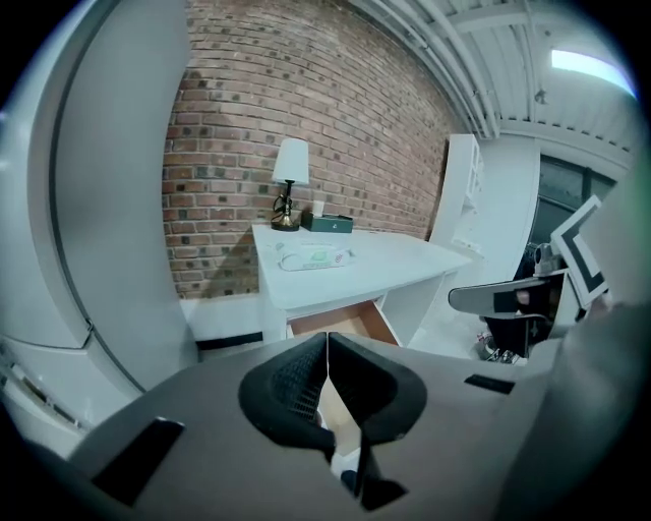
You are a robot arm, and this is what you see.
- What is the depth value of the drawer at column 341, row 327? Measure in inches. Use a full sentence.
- From where the picture was taken, the drawer at column 341, row 327 is about 19.7 in away.
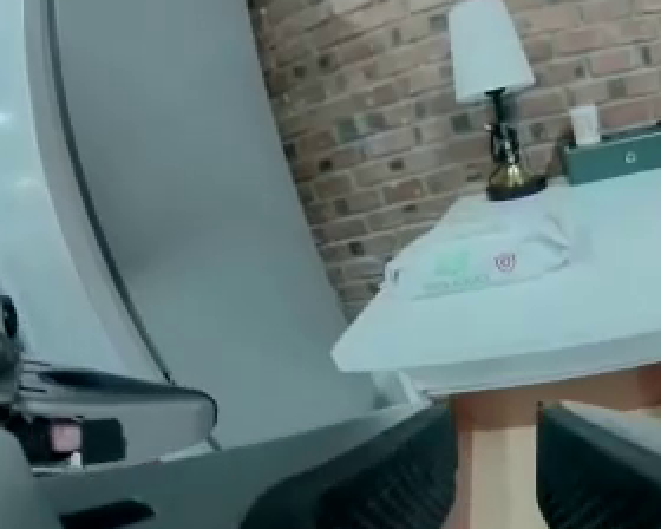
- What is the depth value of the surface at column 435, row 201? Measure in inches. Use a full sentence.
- From where the picture was taken, the surface at column 435, row 201 is about 33.7 in away.
